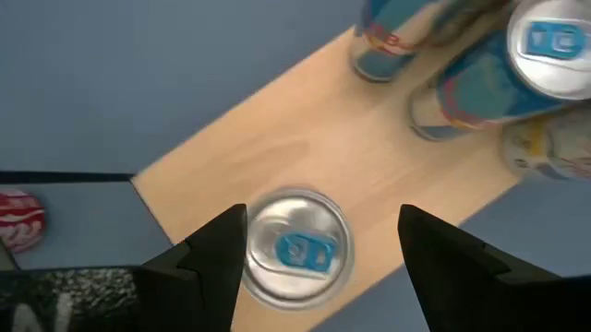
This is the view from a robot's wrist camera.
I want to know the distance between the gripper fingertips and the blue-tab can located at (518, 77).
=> 110 mm
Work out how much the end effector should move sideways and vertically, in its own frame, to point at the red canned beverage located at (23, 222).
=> 264 mm left / 88 mm down
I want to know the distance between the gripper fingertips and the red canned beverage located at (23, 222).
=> 312 mm
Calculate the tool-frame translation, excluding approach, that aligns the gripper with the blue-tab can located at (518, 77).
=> 89 mm right / 47 mm up
